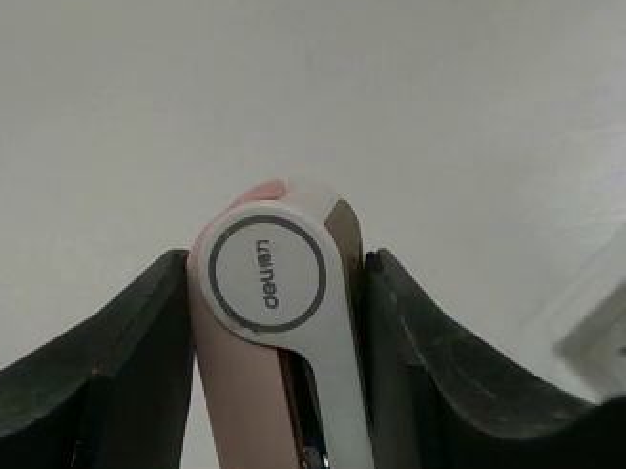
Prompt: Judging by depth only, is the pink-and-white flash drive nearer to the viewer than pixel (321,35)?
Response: Yes.

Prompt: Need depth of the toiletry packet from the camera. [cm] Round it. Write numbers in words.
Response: No toiletry packet visible.

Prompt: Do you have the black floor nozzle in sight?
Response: No.

